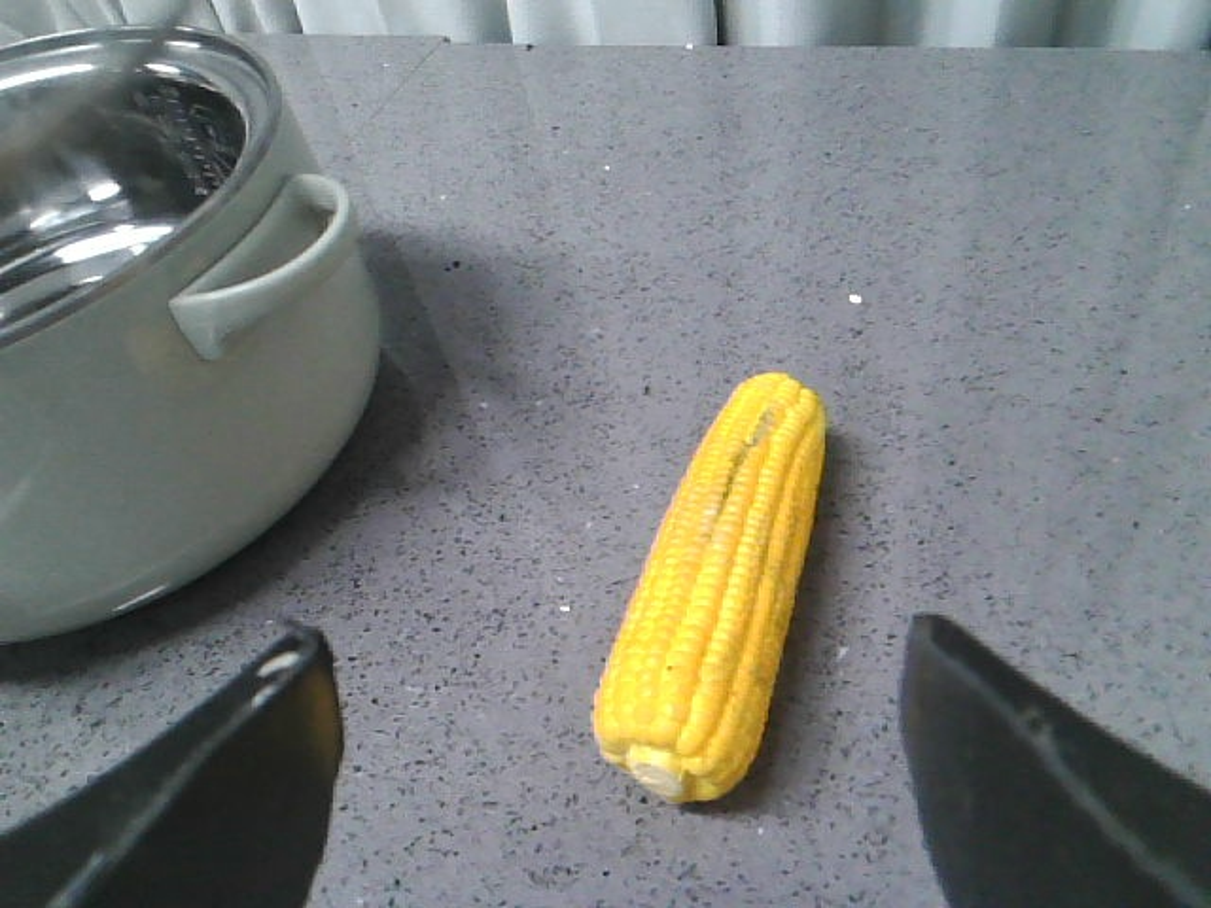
> Across, is the corn at pixel [718, 576] bigger than 11 centimetres?
no
> Compute the depth of the corn at pixel [718, 576] in camera coordinates. No need to be exact.
The corn at pixel [718, 576] sits about 28 centimetres away.
